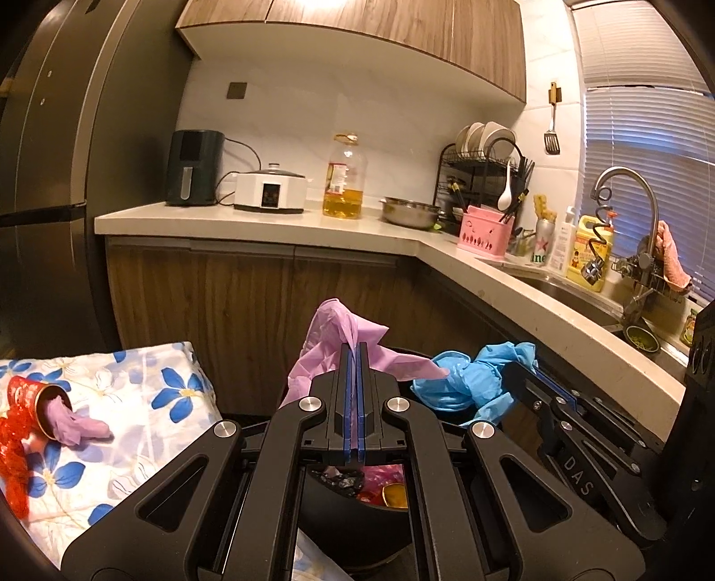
which one is more distant the pink glove near <331, 349> or the flowered cloth near <148, 402>
1) the pink glove
2) the flowered cloth
Answer:
2
Tell me how far into the scene the spot at pixel <241, 356> sits, measured from the camera.
1) 767 millimetres
2) 1634 millimetres
3) 1120 millimetres
Answer:
1
What's the depth to the spot at pixel <405, 114>?
1) 669 millimetres
2) 1135 millimetres
Answer:
2
Please compute the straight-line distance between the spot at pixel <241, 356> and the pink glove near <331, 349>.
1) 744 millimetres
2) 1317 millimetres
Answer:
1
I'd like the distance from the camera to the spot at pixel <553, 121>.
1) 739 millimetres
2) 379 millimetres
Answer:
1
Which is nearest the camera out of the spot at pixel <455, 110> and the spot at pixel <180, 377>?
1) the spot at pixel <455, 110>
2) the spot at pixel <180, 377>
Answer:
2
Answer this for the image: the spot at pixel <518, 409> closer to the camera than the spot at pixel <310, 275>?
1) Yes
2) No
Answer:
1
how far the flowered cloth near <148, 402> from the spot at pixel <455, 110>
1) 1631 millimetres
2) 3383 millimetres
Answer:
1
